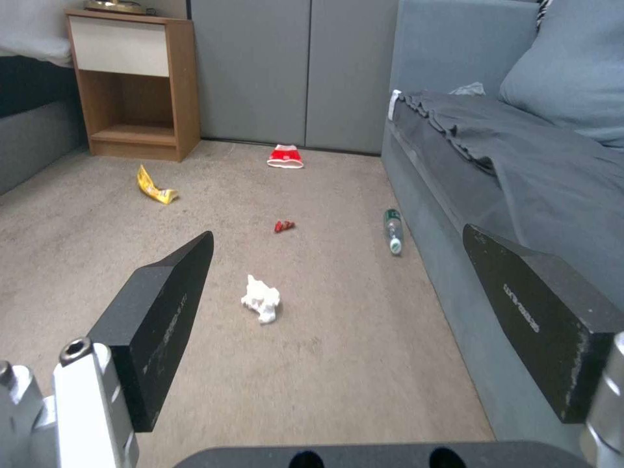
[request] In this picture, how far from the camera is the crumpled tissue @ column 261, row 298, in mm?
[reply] 684 mm.
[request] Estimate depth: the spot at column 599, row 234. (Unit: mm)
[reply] 376 mm.
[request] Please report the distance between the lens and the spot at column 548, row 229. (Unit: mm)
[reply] 411 mm.
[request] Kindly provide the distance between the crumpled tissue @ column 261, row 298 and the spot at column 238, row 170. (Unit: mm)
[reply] 706 mm.
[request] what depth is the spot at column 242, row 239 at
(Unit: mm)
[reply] 906 mm.
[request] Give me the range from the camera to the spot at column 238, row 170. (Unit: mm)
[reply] 1293 mm.
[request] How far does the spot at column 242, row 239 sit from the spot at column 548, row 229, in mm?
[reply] 710 mm.
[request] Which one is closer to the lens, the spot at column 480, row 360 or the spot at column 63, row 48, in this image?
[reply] The spot at column 480, row 360.
